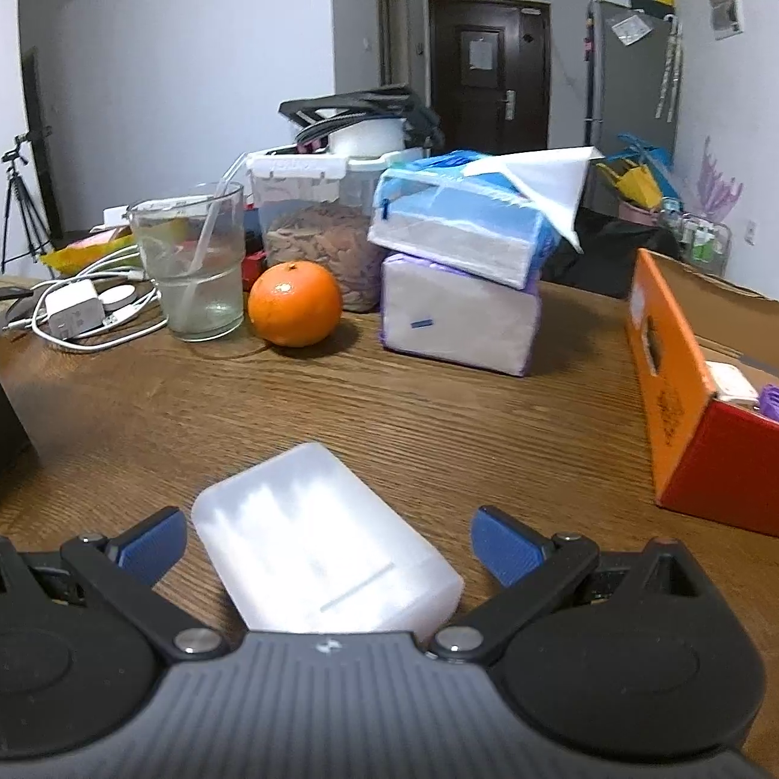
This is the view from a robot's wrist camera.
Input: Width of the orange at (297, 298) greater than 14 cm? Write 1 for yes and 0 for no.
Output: 0
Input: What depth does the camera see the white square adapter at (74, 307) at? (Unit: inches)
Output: 13.1 in.
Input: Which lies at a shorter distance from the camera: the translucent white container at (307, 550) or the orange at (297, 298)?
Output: The translucent white container.
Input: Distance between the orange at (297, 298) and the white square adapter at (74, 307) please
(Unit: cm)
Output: 20.5 cm.
